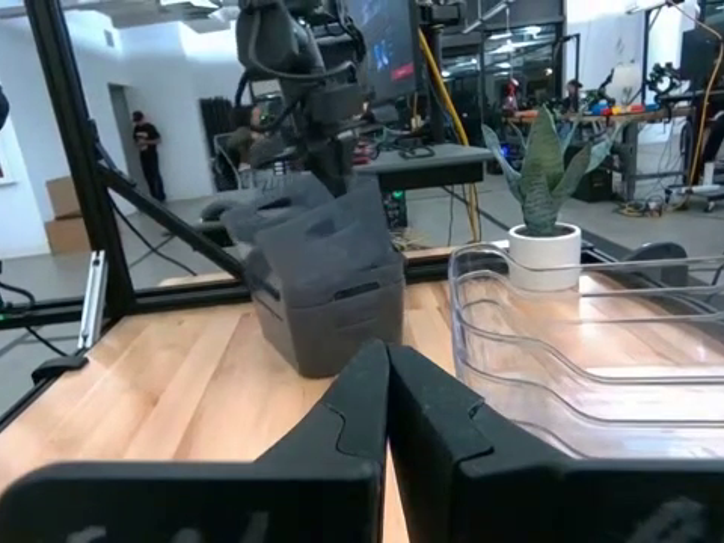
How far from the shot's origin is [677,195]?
3683 mm

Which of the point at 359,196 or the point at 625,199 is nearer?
the point at 359,196

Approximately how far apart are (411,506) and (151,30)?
573.7cm

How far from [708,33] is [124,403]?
4.54m

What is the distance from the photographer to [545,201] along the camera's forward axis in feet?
2.13

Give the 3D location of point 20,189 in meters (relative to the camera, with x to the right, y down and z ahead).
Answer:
(-3.178, -0.763, 4.399)

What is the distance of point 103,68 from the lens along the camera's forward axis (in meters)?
4.80

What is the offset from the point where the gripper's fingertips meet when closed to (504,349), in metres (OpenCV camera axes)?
(0.145, 0.064, 0.419)

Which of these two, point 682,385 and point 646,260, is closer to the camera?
point 682,385

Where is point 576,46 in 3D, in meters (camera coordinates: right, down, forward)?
(1.952, -2.051, 4.483)

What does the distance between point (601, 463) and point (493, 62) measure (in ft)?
16.70

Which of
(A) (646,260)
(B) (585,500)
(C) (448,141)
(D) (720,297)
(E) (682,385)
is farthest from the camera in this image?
(C) (448,141)

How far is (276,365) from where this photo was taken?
54.8 centimetres

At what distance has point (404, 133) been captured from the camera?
1.42m

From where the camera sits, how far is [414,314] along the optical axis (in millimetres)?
644

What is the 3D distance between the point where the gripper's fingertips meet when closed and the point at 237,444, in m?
0.35

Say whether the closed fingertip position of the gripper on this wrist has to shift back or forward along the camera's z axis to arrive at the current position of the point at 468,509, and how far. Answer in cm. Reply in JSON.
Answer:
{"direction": "back", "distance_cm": 5.1}

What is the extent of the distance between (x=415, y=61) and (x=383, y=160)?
0.786 ft

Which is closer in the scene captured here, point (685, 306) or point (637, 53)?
point (685, 306)

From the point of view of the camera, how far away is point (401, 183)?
3.489ft

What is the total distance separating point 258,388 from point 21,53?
5288 millimetres

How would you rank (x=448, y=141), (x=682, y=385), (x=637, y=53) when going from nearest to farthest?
(x=682, y=385) → (x=448, y=141) → (x=637, y=53)

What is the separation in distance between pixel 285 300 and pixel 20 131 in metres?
5.11

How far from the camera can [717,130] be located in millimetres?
3635

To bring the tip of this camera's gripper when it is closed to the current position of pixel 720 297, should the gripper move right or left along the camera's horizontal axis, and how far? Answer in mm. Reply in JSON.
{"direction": "right", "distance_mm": 383}

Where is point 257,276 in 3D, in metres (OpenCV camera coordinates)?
(-0.110, 0.006, 0.506)

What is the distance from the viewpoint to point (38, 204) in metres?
4.49
